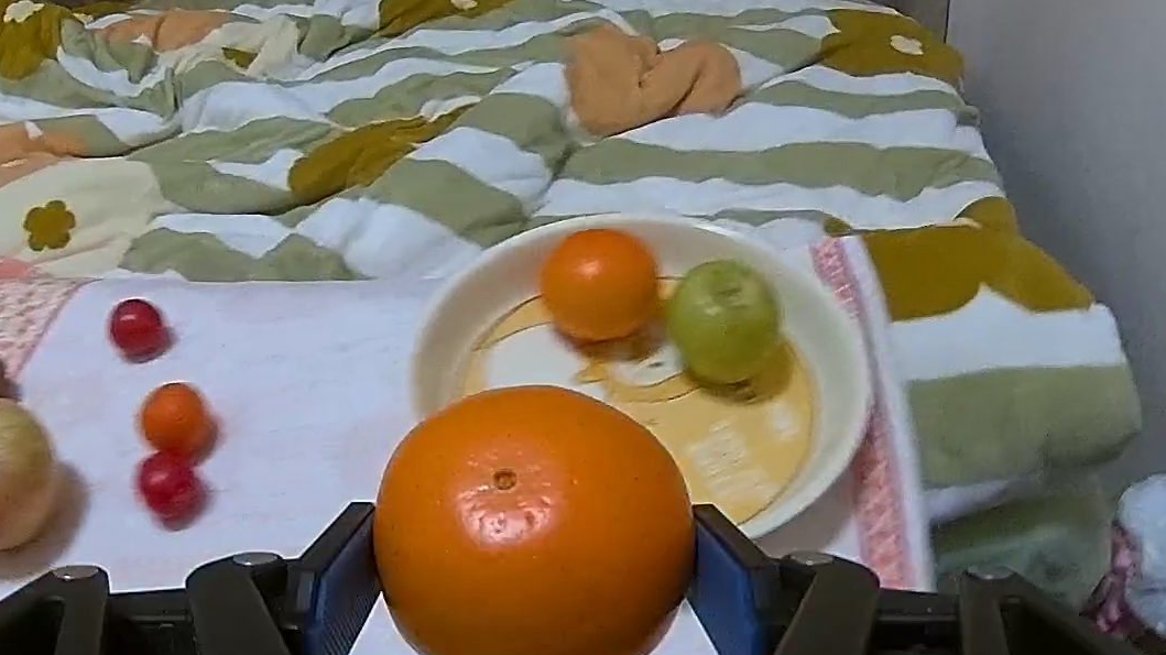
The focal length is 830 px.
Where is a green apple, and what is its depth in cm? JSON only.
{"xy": [726, 306], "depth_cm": 33.9}
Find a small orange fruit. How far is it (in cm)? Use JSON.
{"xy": [175, 419], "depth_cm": 35.0}
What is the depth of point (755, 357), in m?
0.338
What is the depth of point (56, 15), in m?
1.060
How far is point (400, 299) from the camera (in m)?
0.438
